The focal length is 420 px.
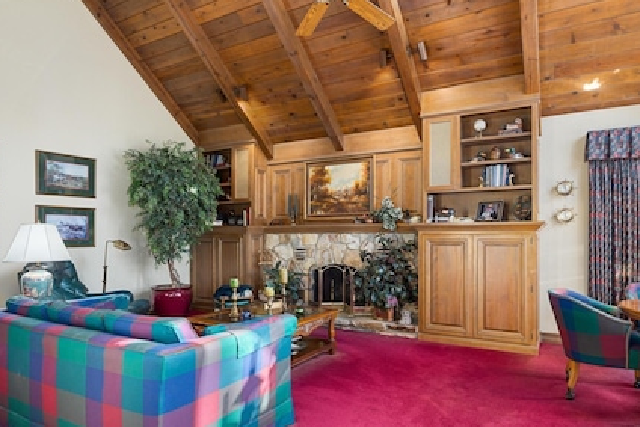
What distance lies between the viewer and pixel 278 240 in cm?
685

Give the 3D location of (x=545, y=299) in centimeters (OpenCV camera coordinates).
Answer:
(282, 107, 495)

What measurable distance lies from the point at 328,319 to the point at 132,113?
452cm

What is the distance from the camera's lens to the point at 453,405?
10.0 feet

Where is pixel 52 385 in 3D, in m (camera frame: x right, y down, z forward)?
(-1.48, 0.96, 2.35)

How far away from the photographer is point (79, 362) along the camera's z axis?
2193 mm

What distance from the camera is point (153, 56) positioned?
21.5 ft

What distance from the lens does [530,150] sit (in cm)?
486

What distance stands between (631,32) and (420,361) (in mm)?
3915

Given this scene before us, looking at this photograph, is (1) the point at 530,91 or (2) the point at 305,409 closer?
(2) the point at 305,409

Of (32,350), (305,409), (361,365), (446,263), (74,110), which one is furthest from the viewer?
(74,110)

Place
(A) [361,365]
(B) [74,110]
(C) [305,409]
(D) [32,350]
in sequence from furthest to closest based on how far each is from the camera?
(B) [74,110] → (A) [361,365] → (C) [305,409] → (D) [32,350]

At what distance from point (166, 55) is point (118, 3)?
81 centimetres

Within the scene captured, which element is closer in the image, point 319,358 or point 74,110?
point 319,358

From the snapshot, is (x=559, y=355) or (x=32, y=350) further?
(x=559, y=355)

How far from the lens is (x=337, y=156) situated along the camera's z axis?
6.38m

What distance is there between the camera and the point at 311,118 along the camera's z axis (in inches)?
250

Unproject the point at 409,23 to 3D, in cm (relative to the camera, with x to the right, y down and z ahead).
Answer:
(102, -211, 475)

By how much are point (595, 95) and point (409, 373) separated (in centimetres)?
376

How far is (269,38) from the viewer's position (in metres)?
5.52

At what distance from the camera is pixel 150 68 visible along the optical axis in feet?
22.1

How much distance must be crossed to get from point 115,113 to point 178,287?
2.68 metres

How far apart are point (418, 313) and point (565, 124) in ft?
9.49
